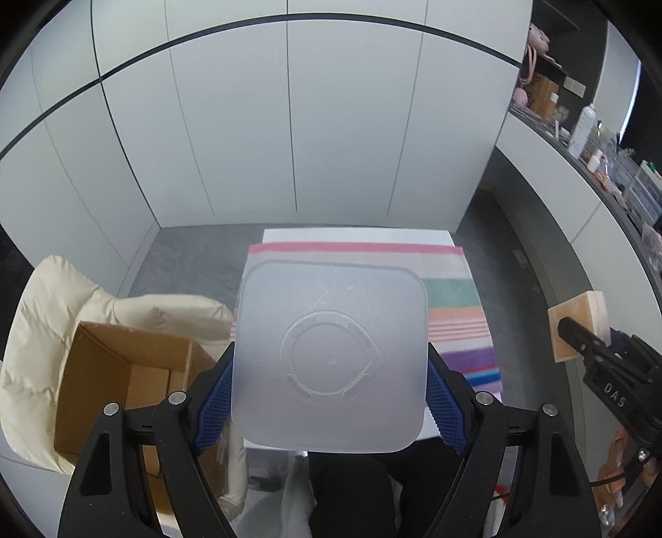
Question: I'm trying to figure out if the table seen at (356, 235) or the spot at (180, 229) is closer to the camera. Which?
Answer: the table seen at (356, 235)

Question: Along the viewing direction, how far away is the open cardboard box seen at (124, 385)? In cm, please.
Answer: approximately 43.0 cm

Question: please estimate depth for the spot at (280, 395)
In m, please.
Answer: approximately 0.092 m

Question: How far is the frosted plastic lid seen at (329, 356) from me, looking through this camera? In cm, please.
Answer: approximately 9.6 cm

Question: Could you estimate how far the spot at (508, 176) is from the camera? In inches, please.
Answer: approximately 56.5 in

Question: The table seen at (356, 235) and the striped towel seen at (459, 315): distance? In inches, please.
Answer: approximately 13.5 in

